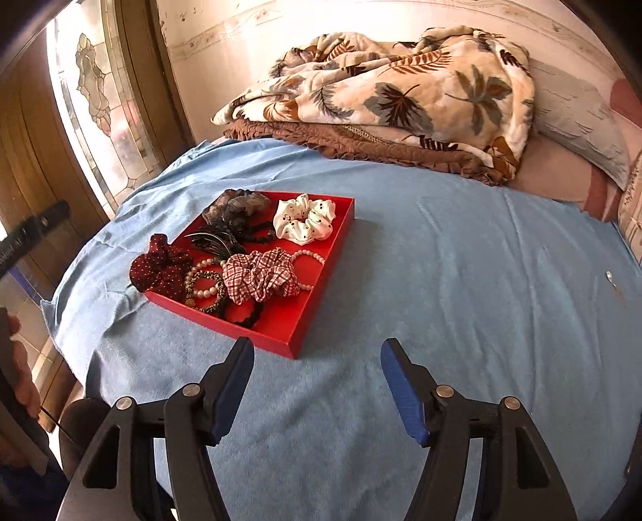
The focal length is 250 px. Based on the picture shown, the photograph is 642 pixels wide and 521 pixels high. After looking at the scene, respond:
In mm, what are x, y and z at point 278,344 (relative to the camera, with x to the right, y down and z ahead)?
(-33, 58, 207)

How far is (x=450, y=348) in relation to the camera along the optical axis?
0.211 m

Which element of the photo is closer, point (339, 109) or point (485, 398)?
point (485, 398)

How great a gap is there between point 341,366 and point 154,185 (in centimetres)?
72.3

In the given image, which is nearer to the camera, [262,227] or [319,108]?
[262,227]

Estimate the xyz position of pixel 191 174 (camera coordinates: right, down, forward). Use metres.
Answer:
(-0.354, -0.293, 0.590)

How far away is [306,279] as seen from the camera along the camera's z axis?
0.289 m

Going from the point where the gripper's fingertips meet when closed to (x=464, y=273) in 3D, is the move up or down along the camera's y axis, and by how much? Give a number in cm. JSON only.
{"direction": "up", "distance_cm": 4.2}

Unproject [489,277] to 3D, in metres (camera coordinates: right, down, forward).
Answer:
(0.221, 0.000, 0.259)

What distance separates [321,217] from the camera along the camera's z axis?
0.323m

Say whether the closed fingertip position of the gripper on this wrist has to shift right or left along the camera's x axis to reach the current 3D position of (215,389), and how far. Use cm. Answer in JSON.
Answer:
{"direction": "left", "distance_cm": 3.6}

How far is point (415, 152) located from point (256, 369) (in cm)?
50.3

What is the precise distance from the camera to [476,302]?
0.790ft

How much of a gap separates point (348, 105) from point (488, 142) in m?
0.321

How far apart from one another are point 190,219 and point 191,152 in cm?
43.5

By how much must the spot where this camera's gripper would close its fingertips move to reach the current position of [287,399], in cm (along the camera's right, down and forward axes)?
(-2.6, 7.1, 6.8)

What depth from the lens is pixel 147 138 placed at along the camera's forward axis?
79.7 centimetres

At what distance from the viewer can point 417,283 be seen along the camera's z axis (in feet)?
0.891

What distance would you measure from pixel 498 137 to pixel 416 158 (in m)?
0.210

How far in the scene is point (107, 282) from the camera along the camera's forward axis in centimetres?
33.1

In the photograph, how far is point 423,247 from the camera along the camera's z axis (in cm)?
30.7

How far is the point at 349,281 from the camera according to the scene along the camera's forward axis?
0.935ft

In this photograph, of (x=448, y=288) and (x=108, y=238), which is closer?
(x=448, y=288)

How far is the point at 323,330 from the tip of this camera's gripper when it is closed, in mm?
116

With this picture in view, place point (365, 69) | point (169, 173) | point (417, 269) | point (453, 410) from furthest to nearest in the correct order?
point (169, 173)
point (365, 69)
point (417, 269)
point (453, 410)

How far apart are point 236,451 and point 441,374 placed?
0.643ft

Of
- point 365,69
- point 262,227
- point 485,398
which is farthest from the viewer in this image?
point 365,69
